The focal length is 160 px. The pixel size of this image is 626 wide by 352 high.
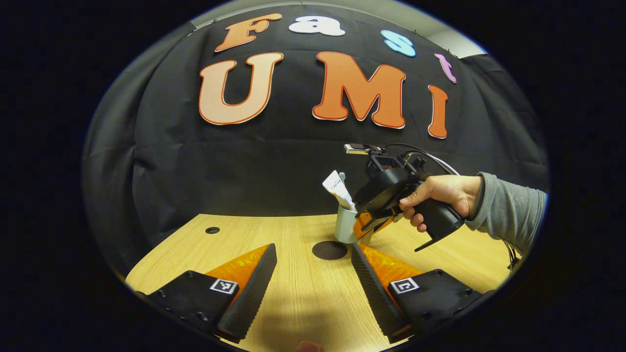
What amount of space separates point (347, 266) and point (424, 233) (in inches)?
14.03

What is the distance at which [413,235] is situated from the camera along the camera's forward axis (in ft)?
1.488

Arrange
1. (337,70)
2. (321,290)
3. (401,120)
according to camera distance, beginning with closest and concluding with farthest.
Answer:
(321,290) < (337,70) < (401,120)

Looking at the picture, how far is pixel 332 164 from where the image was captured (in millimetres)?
554

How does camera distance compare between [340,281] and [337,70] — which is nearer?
[340,281]

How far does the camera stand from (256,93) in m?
0.414

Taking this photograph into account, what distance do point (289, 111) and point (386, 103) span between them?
1.200 feet

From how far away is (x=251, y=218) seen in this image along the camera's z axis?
57.6cm

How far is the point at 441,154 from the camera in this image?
2.017ft

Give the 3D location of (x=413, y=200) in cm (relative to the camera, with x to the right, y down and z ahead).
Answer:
(15.6, 3.5, 20.6)

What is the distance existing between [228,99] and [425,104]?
817 millimetres

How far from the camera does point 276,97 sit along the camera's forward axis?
43.3cm

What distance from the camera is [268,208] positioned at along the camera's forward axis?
1.918 feet

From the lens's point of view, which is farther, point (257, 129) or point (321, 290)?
point (257, 129)

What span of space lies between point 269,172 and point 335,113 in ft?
1.063

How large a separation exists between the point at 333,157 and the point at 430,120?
21.27 inches

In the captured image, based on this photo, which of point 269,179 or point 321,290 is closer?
point 321,290

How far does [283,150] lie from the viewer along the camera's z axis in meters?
0.508

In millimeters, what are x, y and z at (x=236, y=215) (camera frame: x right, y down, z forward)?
(-314, 163, 576)

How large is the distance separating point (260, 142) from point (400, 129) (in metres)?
0.539

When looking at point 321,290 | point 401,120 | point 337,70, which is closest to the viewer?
point 321,290

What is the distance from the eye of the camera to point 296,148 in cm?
51.2

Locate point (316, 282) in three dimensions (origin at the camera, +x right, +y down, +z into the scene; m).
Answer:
(0.007, 0.257, 0.281)
